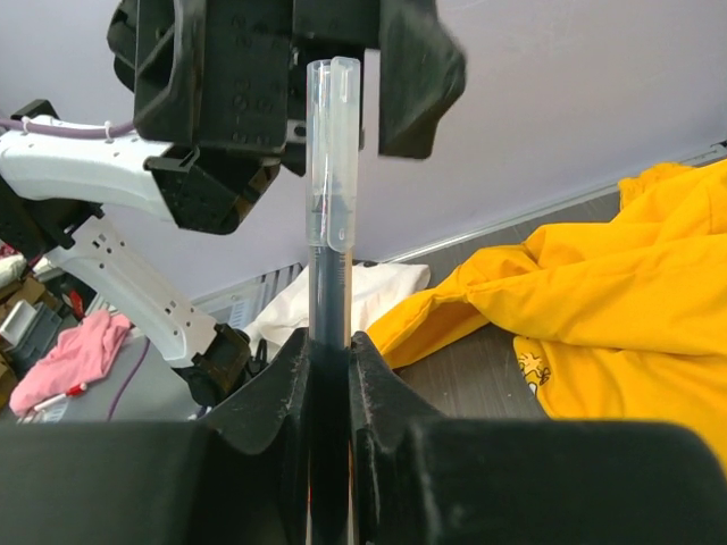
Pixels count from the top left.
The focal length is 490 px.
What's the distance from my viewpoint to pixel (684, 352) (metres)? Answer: 0.44 metres
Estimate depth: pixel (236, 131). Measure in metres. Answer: 0.20 metres
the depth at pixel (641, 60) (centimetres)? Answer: 69 centimetres
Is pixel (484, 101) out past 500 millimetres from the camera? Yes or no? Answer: Yes
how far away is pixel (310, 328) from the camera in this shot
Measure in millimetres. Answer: 112 millimetres
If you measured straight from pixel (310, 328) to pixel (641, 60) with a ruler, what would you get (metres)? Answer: 0.76 metres
